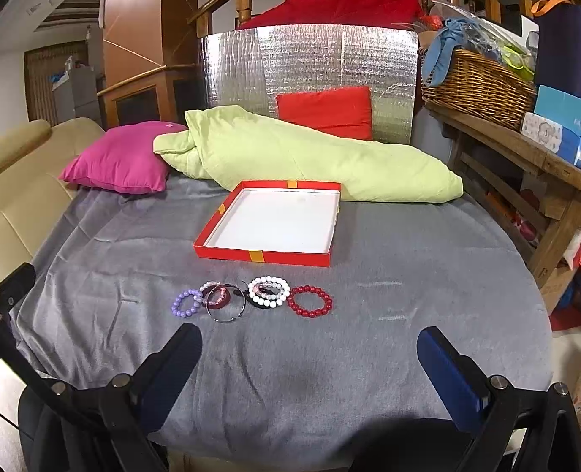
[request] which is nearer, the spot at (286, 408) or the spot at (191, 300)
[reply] The spot at (286, 408).
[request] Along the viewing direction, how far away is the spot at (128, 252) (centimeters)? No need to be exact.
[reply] 52 centimeters.
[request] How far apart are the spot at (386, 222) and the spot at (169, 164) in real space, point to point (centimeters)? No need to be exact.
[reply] 63 centimeters.
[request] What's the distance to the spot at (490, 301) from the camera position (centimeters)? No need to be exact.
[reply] 34 centimeters.
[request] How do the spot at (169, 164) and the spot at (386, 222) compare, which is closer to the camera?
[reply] The spot at (386, 222).
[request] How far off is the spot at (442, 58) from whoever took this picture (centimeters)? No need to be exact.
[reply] 55 centimeters.
